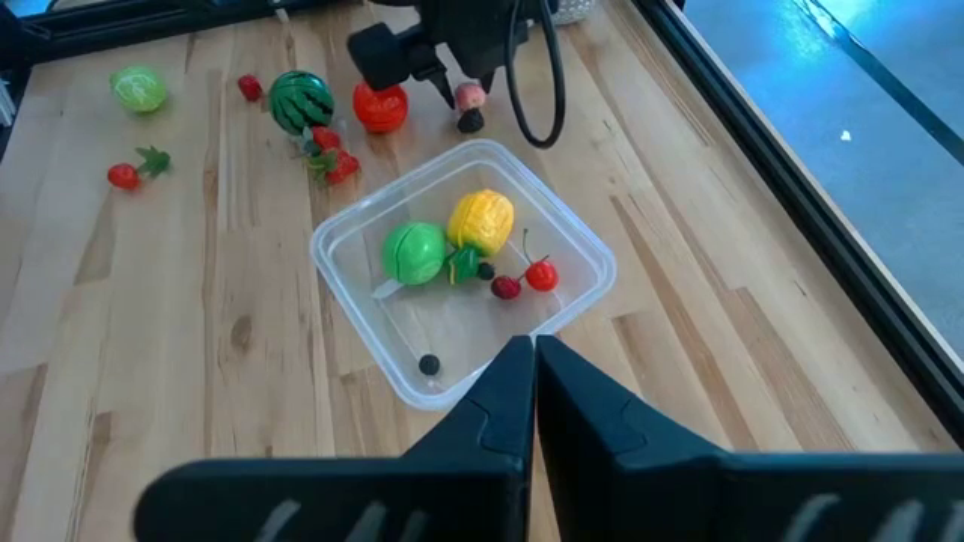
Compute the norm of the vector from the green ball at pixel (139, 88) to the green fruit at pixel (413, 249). 381 mm
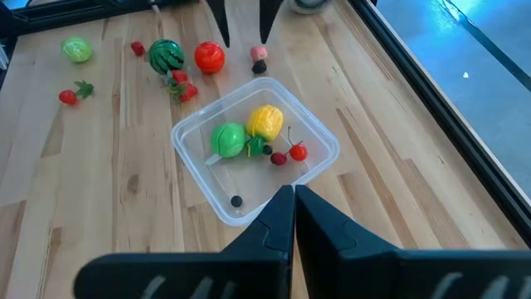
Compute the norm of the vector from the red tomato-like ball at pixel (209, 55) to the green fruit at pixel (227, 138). 184 mm
